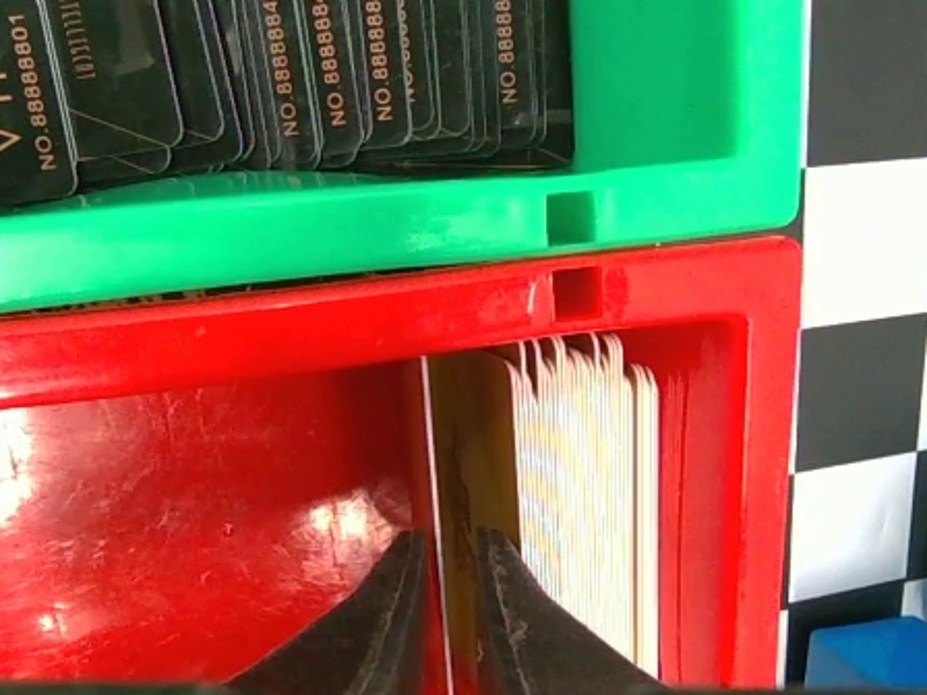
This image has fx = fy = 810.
How far forward, along the gripper's axis, is the thin card at (x=100, y=3) from the tips of the jaws? Reply in plain English. -> Roughly 2.5 inches.
Horizontal alignment with the thin card at (x=100, y=3) requires moving which way, left or right? Reply in plain English. -> Left, that's it.
